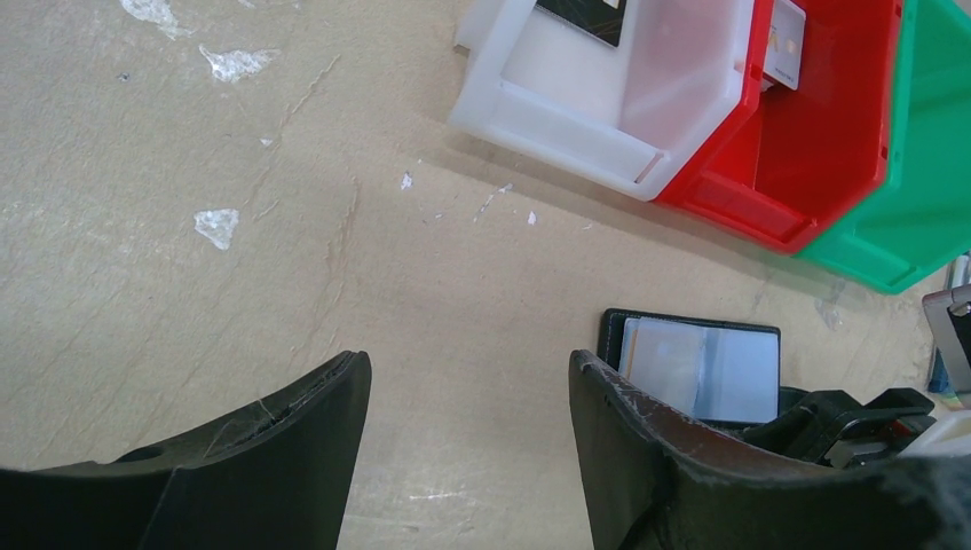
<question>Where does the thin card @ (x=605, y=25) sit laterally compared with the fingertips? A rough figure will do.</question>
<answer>About 7cm to the right.</answer>
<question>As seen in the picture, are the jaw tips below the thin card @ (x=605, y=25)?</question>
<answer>Yes.</answer>
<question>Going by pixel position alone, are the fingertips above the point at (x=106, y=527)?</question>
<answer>Yes.</answer>
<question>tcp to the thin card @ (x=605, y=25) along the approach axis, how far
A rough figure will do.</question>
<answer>Around 22cm to go.</answer>
